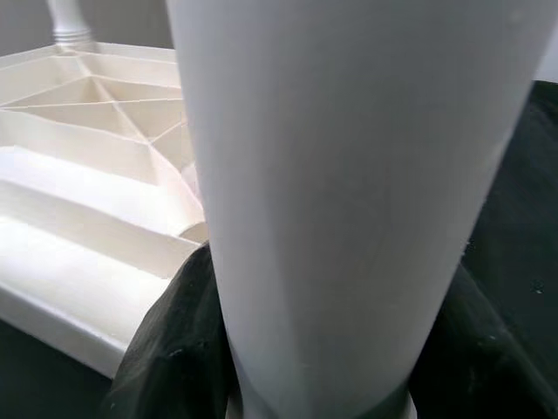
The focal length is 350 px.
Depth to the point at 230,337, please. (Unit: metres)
0.061 m
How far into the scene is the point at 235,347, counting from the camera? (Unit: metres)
0.061 m
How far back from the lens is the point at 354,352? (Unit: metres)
0.053 m
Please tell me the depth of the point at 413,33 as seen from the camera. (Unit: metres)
0.042 m
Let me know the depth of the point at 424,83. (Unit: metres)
0.045 m
